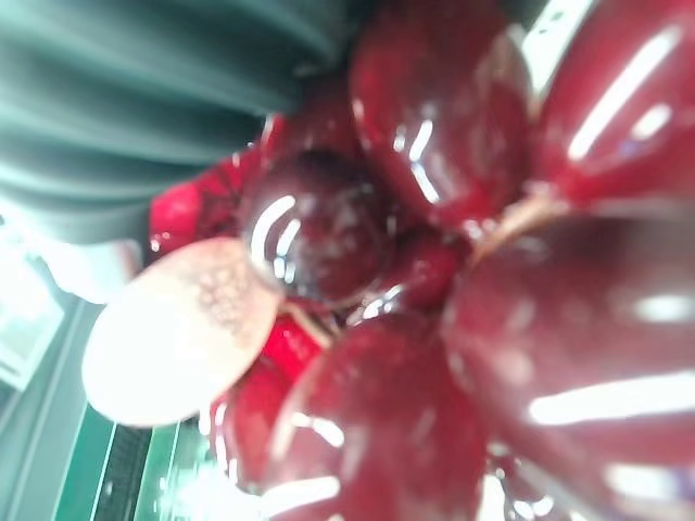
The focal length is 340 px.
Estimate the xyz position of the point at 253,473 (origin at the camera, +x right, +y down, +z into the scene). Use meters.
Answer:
(-0.019, 0.048, 0.084)

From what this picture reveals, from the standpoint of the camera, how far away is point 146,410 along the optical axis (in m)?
0.079

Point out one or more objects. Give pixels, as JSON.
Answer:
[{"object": "red grapes", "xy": [433, 326]}]

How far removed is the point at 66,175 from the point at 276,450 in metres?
0.059

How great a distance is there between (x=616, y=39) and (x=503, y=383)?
1.68 inches

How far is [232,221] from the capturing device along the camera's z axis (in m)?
0.099

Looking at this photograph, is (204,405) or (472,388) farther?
(204,405)

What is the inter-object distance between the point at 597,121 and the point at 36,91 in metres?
0.072

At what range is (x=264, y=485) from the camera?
6.1 centimetres

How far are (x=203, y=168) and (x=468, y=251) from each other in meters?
0.054

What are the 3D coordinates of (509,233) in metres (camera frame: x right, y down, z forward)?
(0.026, -0.006, 0.050)

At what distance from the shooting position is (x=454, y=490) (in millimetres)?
52

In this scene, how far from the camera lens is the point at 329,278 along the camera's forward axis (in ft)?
0.203

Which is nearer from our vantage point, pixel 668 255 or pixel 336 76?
pixel 668 255

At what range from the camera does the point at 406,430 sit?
51 mm

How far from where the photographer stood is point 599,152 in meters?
0.042

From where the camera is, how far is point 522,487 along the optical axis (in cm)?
6.4

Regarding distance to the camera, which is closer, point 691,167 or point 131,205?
point 691,167
